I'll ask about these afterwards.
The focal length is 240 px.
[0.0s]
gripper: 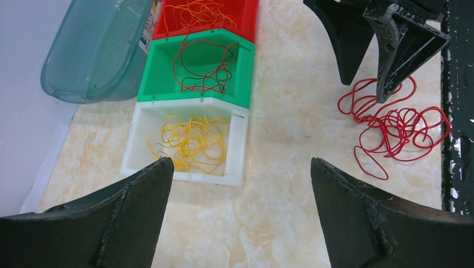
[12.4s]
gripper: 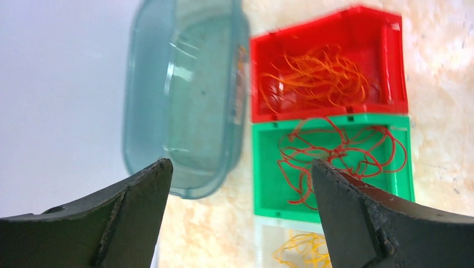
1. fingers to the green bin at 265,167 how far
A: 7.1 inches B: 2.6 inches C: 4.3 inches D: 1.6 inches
A
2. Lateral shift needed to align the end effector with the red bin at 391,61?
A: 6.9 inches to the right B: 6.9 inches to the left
A
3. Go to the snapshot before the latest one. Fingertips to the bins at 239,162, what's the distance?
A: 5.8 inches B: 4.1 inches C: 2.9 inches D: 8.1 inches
D
